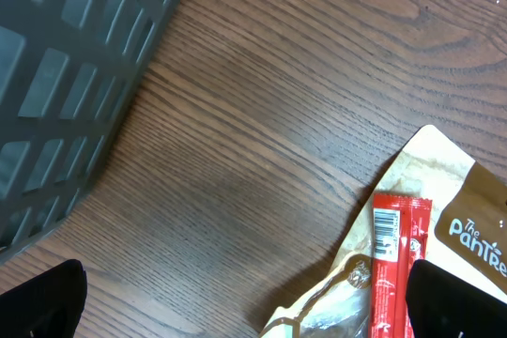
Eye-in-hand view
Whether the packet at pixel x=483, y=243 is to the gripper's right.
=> Yes
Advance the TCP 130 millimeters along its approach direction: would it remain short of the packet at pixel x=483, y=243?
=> No
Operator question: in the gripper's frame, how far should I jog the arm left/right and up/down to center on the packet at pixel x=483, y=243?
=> Right 158 millimeters, down 57 millimeters
